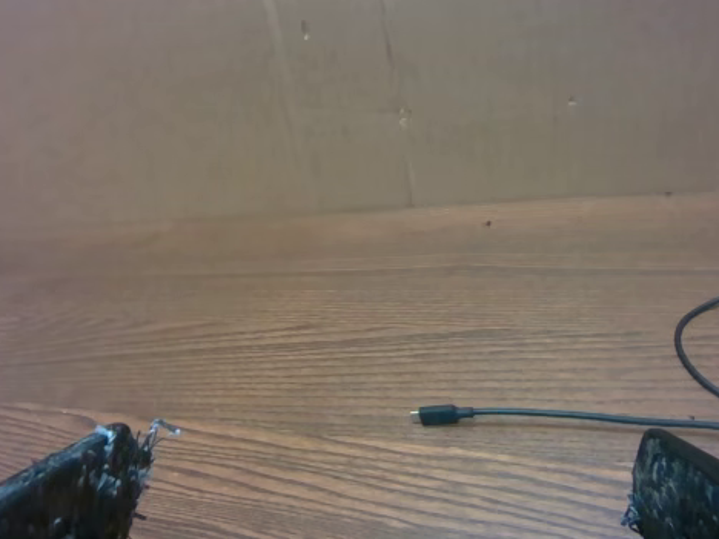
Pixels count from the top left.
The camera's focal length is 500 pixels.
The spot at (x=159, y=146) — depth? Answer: Somewhere near 73.4 centimeters.
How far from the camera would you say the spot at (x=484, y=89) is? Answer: Maybe 54.6 centimeters.
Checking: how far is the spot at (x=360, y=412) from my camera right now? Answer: 34.3 centimeters, roughly.
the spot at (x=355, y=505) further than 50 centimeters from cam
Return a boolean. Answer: False
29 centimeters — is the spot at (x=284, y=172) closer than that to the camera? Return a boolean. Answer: False
